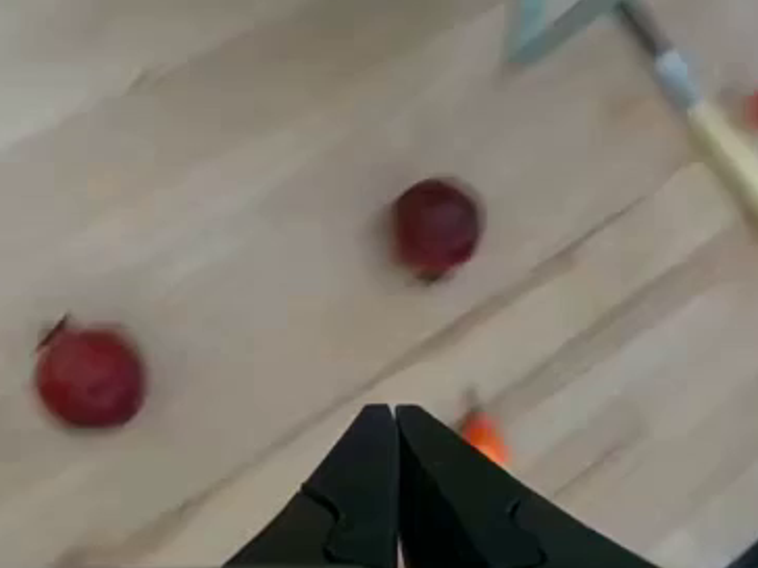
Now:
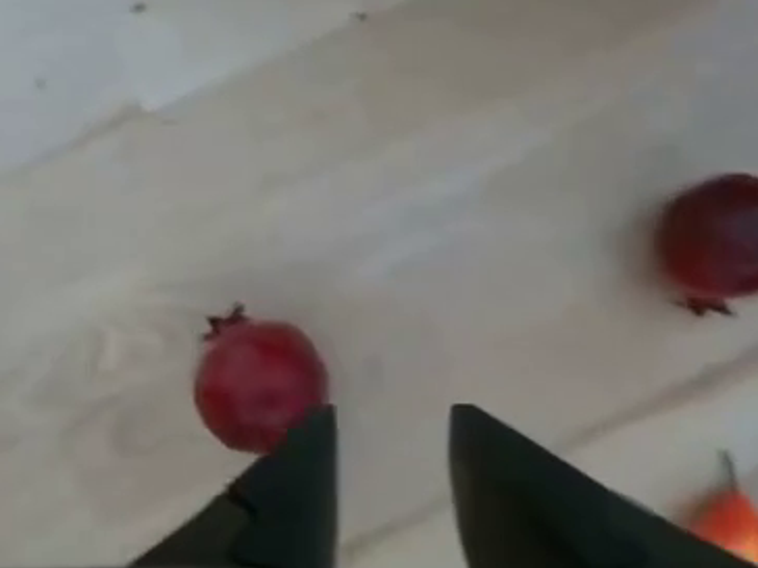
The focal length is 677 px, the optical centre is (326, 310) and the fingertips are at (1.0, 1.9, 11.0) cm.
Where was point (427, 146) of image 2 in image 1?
[210, 175]
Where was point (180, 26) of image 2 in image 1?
out of view
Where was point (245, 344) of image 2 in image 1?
[78, 346]
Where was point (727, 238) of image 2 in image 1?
[433, 225]
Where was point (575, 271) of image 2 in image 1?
[337, 260]
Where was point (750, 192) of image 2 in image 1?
[438, 194]
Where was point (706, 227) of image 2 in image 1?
[419, 219]
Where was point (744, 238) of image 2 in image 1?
[443, 224]
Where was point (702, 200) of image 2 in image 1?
[413, 198]
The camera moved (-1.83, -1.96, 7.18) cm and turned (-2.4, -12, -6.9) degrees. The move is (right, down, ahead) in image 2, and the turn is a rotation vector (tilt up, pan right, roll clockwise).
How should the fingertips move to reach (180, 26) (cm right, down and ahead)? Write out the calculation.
In image 1: out of view, so can't triangulate
Estimated depth ≈ 25.6 cm
Right of the camera = (x - centre x) × depth / focal length = (180 - 326) × 25.6 / 677 = -5.5 cm
Down from the camera = (y - centre y) × depth / focal length = (26 - 310) × 25.6 / 677 = -10.7 cm
From the fingertips = (right, down, depth) - fingertips = (-5.5, -10.7, 25.6) - (1.0, 1.9, 11.0) = (-6.5, -12.6, 14.6) cm
Between the fingers? no
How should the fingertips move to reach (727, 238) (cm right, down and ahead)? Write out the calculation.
In image 1: (433, 225)
Lens distortion: small
Without the rotation = (433, 225) rotated by (2.4, 12, 6.9) degrees = (599, 213)
Shift in x = 599 - 727 = -128 px
Pixels from centre = 599 - 326 = 273 px
Depth = (focal length × move right - pixels from centre × move ahead) / shift = (677 × (-1.83) - 273 × 7.18) / (-128) = (-1238.91 - 1960.14) / (-128) = -3199.05 / (-128) = 25.0 cm
Right of the camera ≈ 15.0 cm
Down from the camera ≈ -2.7 cm
From the fingertips = (right, down, depth) - fingertips = (15.0, -2.7, 25.0) - (1.0, 1.9, 11.0) = (14.0, -4.6, 14.0) cm
Between the fingers? no
